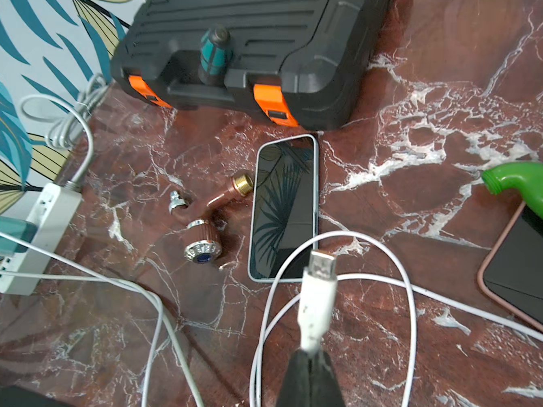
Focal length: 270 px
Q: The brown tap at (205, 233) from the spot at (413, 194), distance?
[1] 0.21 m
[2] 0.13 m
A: 1
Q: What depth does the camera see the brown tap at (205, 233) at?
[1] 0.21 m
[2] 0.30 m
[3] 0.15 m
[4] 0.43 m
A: 2
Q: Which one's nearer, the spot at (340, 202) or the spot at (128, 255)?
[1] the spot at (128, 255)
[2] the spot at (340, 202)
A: 2
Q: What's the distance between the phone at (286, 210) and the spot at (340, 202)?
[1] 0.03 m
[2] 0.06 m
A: 2
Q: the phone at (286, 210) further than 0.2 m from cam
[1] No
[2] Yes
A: 2
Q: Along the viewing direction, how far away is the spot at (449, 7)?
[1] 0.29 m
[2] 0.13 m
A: 1
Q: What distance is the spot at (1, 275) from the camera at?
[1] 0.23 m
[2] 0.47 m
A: 2
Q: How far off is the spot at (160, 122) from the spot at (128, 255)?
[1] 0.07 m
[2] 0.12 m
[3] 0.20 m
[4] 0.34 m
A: 3
